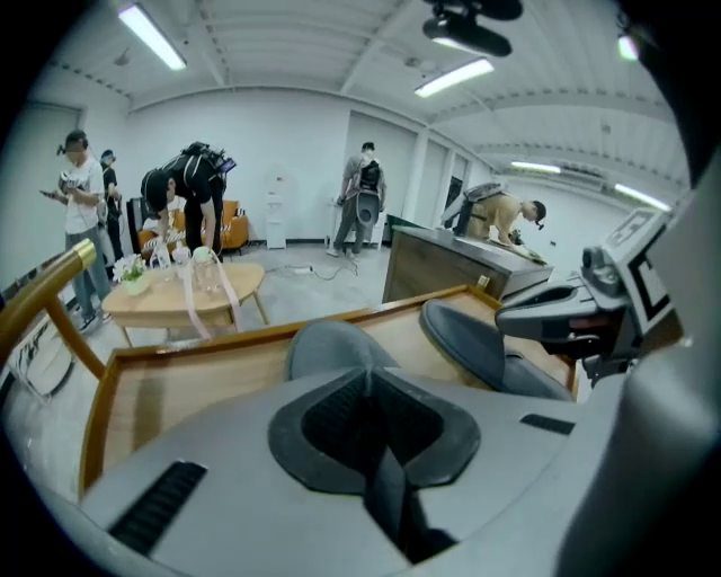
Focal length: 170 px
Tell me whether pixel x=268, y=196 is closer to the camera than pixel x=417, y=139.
Yes.

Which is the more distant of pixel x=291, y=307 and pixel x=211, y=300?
Pixel x=291, y=307.

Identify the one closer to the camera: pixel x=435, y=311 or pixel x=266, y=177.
Pixel x=435, y=311.

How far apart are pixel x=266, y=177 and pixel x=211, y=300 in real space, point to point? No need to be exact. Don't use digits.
Two hundred sixty centimetres.

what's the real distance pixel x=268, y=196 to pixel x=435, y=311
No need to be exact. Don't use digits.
Two hundred seventy-nine centimetres.

